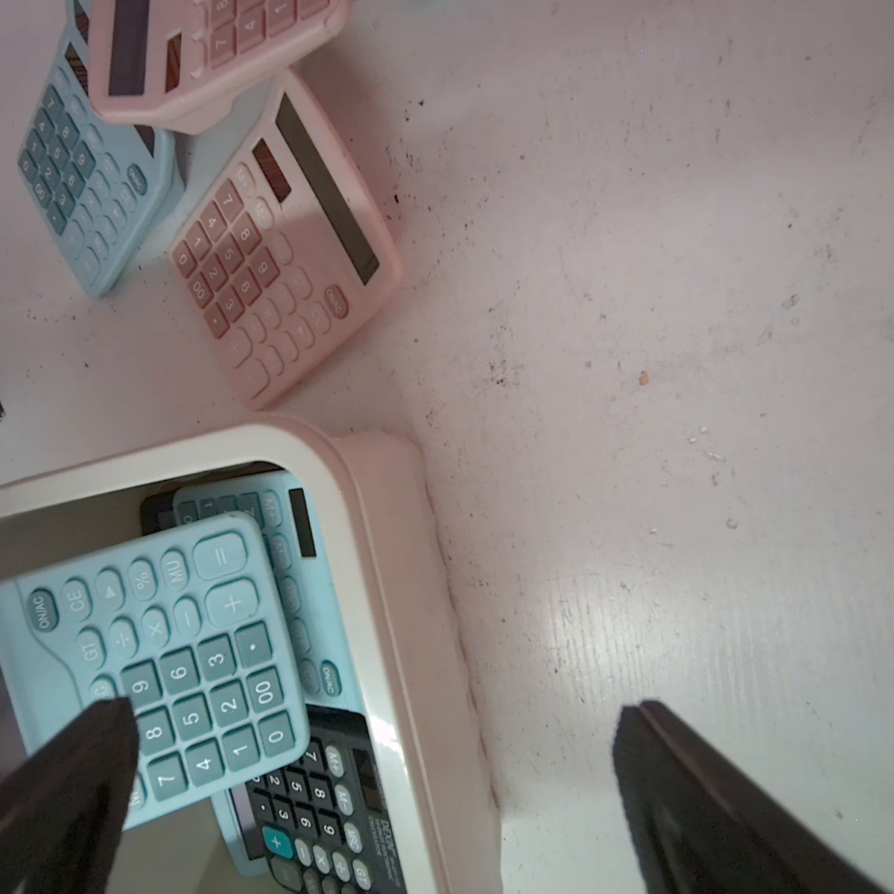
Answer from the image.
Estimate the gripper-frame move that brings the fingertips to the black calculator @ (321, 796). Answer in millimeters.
In the end effector's own frame, reaching the black calculator @ (321, 796) takes a move of 38 mm to the left, 209 mm down and 111 mm forward.
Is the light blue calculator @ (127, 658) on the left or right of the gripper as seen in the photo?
Left for the light blue calculator @ (127, 658).
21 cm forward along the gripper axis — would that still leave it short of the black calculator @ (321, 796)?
Nope
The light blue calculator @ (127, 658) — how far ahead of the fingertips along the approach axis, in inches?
4.2 in more.
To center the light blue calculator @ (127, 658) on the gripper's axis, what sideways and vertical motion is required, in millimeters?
Go 123 mm to the left and 101 mm down.
